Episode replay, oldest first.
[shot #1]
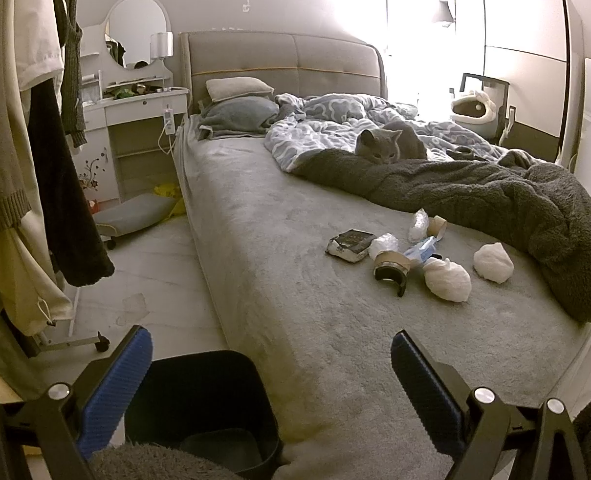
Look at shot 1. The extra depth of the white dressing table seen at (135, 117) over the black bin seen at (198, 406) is 89 centimetres.
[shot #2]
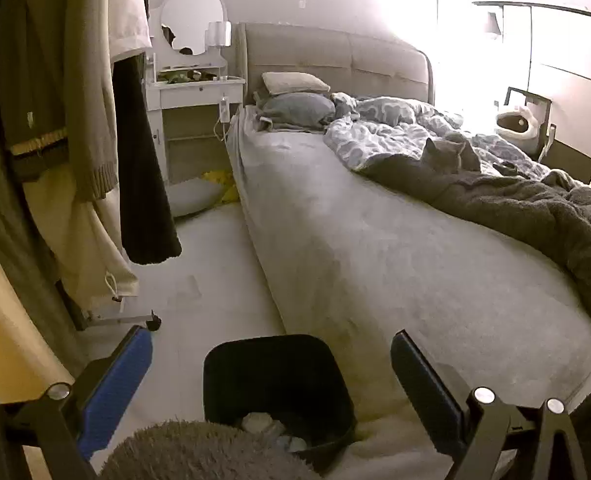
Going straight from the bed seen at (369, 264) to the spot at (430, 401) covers 40 centimetres.
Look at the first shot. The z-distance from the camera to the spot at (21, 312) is 41 centimetres.
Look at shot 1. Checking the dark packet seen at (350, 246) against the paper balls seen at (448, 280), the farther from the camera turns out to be the dark packet.
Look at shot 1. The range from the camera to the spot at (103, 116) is 130 centimetres.
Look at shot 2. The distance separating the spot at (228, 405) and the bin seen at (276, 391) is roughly 11 centimetres.
